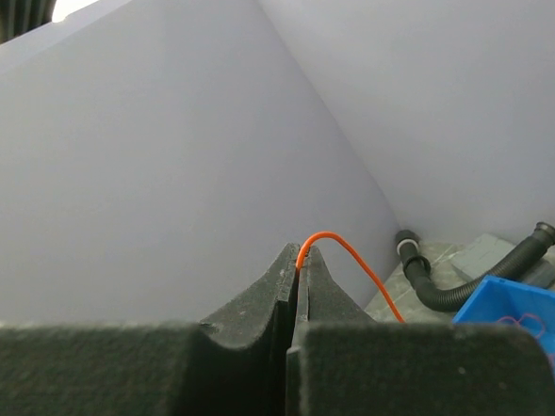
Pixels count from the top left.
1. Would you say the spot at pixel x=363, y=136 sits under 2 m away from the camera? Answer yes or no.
Yes.
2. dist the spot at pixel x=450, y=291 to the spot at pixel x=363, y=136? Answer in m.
0.432 m.
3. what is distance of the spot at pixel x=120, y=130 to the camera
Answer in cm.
79.9 cm.
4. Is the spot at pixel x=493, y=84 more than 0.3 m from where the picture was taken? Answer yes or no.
Yes.
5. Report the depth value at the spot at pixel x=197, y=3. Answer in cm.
87.1 cm.
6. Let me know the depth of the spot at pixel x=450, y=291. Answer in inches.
31.5 in.
